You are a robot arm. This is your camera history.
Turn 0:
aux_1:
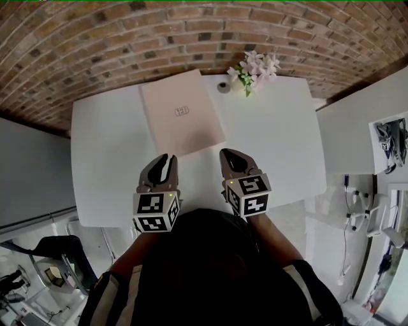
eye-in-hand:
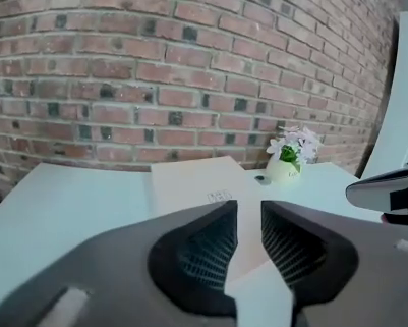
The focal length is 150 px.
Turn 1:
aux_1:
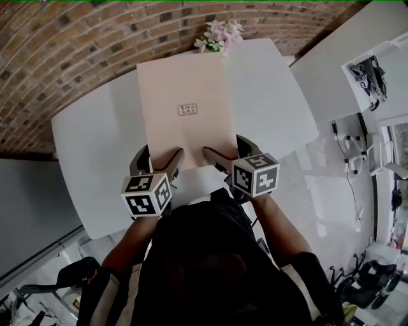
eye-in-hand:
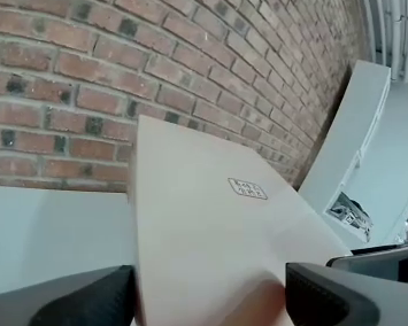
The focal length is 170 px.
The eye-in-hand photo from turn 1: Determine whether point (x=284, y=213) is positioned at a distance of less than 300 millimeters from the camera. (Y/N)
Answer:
Y
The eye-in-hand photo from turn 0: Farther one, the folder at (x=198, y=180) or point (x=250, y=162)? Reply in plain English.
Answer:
Measured from the camera, the farther of the folder at (x=198, y=180) and point (x=250, y=162) is point (x=250, y=162).
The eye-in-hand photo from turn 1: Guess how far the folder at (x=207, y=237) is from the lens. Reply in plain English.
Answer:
The range from the camera to the folder at (x=207, y=237) is 101 millimeters.
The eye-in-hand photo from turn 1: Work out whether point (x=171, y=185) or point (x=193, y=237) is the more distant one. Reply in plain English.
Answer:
Of point (x=171, y=185) and point (x=193, y=237), the more distant from the viewpoint is point (x=171, y=185).
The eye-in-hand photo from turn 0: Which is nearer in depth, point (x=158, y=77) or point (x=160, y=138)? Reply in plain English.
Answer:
From the camera's viewpoint, the closer of point (x=158, y=77) and point (x=160, y=138) is point (x=158, y=77).
